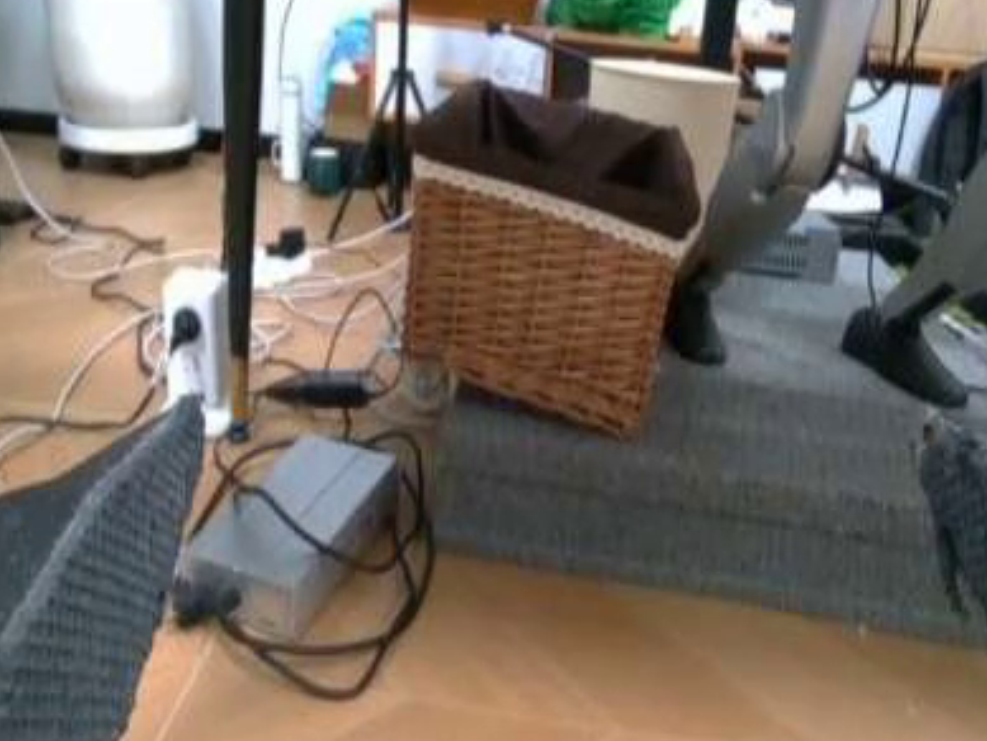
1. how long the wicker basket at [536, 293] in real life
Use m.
roughly 0.285 m
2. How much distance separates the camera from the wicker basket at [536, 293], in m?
roughly 0.922 m
